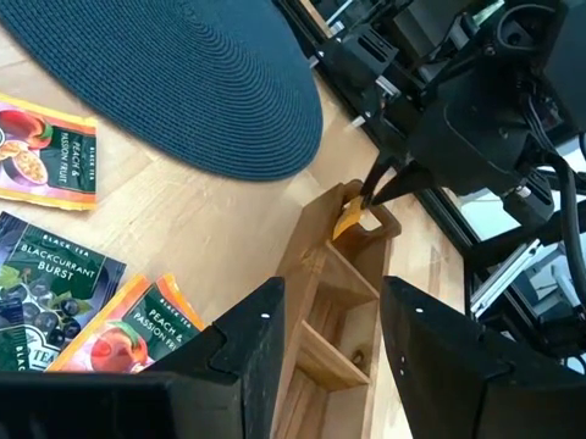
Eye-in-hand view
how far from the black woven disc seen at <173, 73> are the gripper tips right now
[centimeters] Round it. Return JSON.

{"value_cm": 28}

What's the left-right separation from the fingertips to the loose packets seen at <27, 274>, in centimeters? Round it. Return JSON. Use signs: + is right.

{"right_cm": -14}

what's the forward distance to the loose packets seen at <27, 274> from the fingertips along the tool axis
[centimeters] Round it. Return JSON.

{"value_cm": 7}

